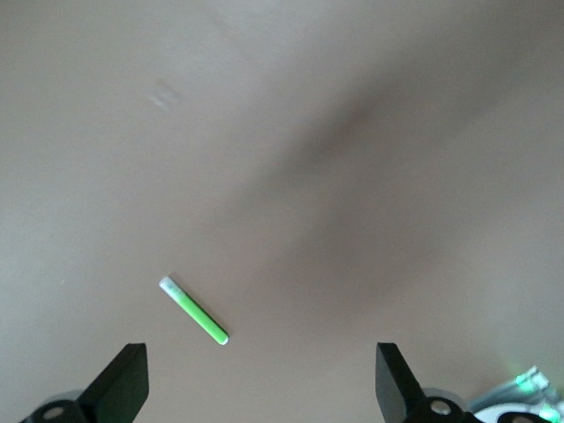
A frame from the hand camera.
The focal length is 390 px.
Checking: how far is the point at column 306, row 328 from the point at column 403, row 222 (inches)? Answer: 8.1 in
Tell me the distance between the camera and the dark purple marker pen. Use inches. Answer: I can't see the dark purple marker pen here.
Distance from camera: which is greater, the point at column 431, row 49 or the lime green pen? Answer: the lime green pen
How far from the camera would you say the point at column 217, row 154 is (inches)? Answer: 17.7 in
